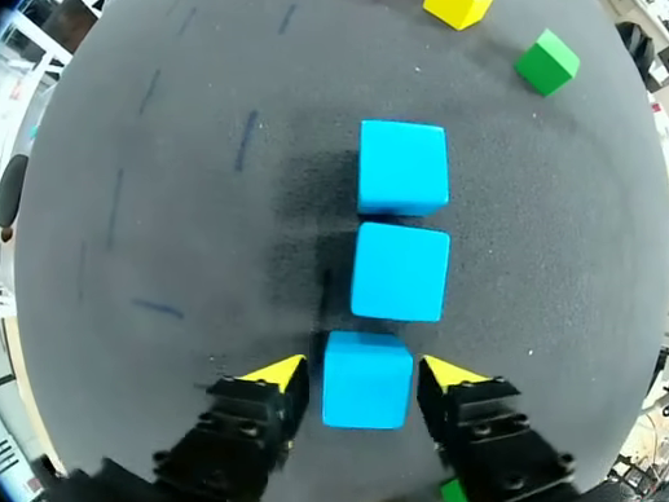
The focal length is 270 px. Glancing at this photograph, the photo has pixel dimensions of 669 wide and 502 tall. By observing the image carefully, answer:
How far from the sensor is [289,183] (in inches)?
4.61

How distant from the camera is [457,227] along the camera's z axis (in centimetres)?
11.4

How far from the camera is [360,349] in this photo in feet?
0.292

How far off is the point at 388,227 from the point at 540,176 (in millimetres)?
102

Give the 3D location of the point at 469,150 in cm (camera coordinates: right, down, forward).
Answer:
(6.4, -5.0, 11.4)

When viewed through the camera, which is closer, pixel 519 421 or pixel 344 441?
pixel 519 421

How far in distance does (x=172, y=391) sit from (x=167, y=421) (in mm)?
26

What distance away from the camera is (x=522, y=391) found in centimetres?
10.9

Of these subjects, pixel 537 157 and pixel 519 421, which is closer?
pixel 519 421

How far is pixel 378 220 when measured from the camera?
11.4cm

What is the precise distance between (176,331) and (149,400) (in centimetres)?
5.8

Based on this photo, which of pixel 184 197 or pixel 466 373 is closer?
pixel 466 373

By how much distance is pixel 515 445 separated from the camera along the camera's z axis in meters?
0.047

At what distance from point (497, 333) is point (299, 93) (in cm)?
15.3

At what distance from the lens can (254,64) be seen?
0.120 meters

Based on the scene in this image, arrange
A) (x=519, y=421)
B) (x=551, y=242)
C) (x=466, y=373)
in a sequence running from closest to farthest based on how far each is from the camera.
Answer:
1. (x=519, y=421)
2. (x=466, y=373)
3. (x=551, y=242)

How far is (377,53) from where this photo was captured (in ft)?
0.386

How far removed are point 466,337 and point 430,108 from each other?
0.371 ft

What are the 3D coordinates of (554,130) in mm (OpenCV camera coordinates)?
(131, -76, 113)

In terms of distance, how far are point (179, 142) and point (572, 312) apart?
0.239 meters

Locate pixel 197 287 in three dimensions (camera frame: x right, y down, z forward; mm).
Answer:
(-66, 17, 117)

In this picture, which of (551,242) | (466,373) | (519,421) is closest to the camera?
(519,421)

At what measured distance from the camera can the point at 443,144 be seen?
0.281ft
